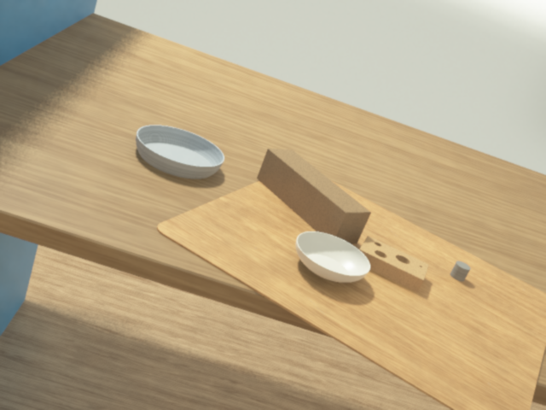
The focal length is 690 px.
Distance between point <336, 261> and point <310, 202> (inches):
5
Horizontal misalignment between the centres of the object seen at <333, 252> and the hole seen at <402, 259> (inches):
5
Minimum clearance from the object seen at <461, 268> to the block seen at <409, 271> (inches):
2
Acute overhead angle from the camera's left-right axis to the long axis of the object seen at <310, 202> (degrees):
53
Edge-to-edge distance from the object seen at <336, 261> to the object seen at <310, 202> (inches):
1
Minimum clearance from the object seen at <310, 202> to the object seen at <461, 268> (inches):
6
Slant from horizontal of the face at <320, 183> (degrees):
0
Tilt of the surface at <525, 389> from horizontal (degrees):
0
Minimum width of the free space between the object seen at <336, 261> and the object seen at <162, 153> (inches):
7
